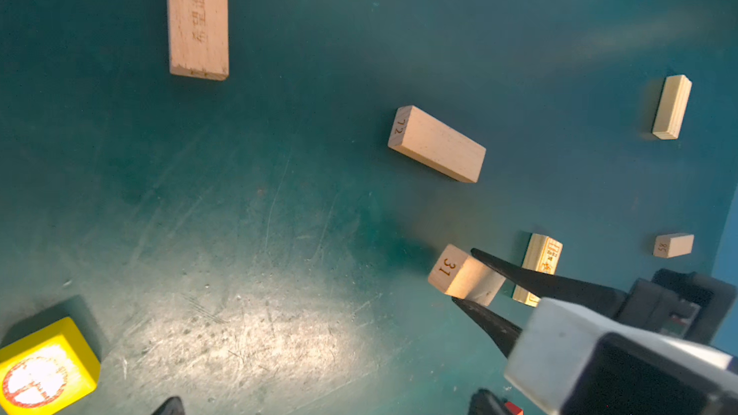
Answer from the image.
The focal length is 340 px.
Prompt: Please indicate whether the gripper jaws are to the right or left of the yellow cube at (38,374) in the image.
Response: Right

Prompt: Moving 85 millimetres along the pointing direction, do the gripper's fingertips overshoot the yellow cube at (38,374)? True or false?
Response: True

